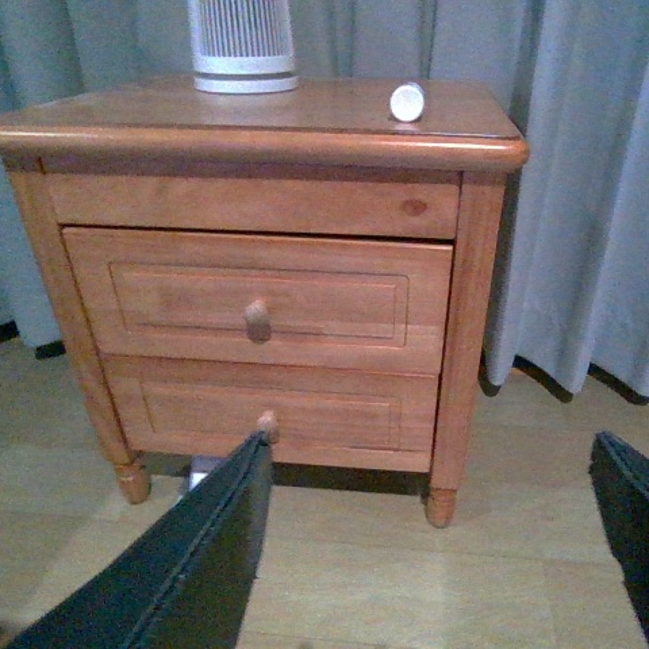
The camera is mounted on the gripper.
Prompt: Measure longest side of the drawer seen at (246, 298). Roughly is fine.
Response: Best guess, 0.38 meters.

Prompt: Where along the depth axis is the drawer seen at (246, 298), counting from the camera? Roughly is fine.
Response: It's about 0.55 meters away.

